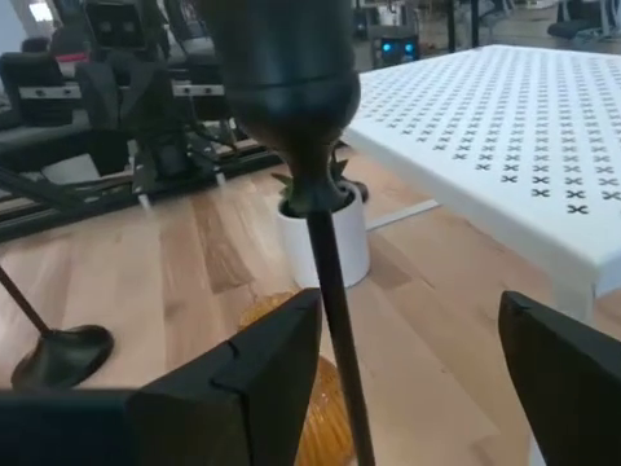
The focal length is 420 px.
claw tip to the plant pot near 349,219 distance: 0.237 m
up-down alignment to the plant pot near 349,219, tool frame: down: 0.052 m
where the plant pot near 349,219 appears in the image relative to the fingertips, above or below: above
